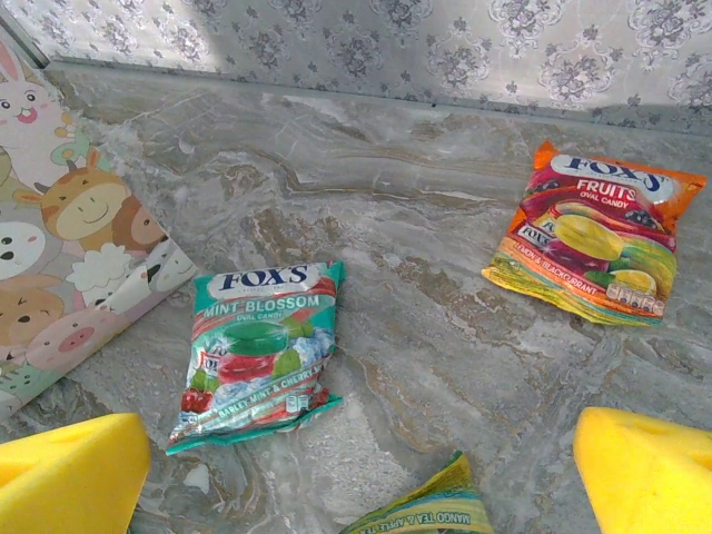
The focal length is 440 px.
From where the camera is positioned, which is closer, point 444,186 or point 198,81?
point 444,186

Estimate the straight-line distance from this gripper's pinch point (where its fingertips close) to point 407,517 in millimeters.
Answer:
210

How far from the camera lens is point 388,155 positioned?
0.45 meters

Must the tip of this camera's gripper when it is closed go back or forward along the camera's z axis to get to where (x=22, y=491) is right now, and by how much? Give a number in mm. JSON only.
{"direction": "back", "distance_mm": 31}

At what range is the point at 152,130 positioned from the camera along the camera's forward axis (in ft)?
1.74

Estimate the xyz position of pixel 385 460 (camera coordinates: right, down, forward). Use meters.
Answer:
(0.020, 0.140, 0.314)

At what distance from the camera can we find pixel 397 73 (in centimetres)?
48.8

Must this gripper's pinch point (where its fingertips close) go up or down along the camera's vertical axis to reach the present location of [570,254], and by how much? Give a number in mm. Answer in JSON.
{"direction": "up", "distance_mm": 46}

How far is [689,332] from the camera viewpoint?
1.062 ft

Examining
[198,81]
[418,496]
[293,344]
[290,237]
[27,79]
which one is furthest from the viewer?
[198,81]

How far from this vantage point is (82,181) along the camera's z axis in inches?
10.98

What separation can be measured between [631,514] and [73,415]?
0.42 m

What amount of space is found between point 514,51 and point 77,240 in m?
0.41

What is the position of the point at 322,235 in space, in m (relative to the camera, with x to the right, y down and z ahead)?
(-0.034, -0.031, 0.417)

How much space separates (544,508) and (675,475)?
0.865ft

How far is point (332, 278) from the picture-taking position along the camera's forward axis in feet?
1.21

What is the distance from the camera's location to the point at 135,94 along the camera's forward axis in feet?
1.88

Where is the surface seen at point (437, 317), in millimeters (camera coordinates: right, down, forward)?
(66, 41, 360)

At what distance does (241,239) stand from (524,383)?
0.936 feet

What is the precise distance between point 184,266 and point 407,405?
233 millimetres

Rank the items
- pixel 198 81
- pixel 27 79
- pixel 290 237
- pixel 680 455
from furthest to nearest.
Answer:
pixel 198 81 → pixel 290 237 → pixel 27 79 → pixel 680 455

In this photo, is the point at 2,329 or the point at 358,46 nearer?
the point at 2,329

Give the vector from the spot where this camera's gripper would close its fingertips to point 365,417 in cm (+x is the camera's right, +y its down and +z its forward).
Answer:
(0.5, 7.9, 23.7)

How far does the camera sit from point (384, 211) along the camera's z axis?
1.378ft

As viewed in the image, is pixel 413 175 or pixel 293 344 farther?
pixel 413 175

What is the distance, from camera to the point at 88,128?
0.55 meters

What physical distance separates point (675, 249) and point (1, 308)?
0.48m
